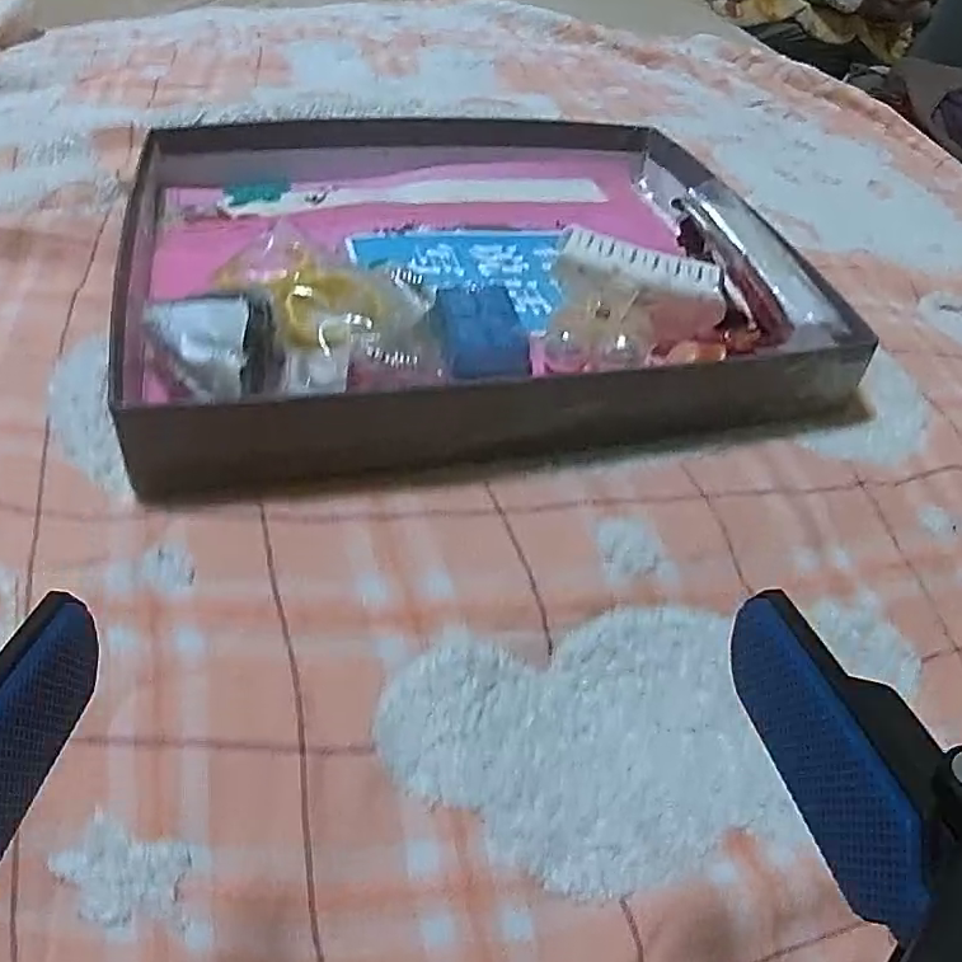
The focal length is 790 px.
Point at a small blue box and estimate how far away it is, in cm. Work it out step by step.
Location: (484, 339)
Edges: (437, 335), (523, 330)
Size in pixels = √((523 − 437)² + (335 − 330)²) = 86 px
Real size ≈ 3.2 cm
Distance from the camera = focal length × real size / size in pixels = 790 × 3.2 / 86 = 29.4 cm
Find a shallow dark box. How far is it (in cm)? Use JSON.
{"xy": [181, 447], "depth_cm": 23.8}
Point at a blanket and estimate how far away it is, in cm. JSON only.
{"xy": [413, 883], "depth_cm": 16.4}
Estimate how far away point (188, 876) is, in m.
0.158
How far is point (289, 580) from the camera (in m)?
0.226
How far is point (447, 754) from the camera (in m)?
0.191
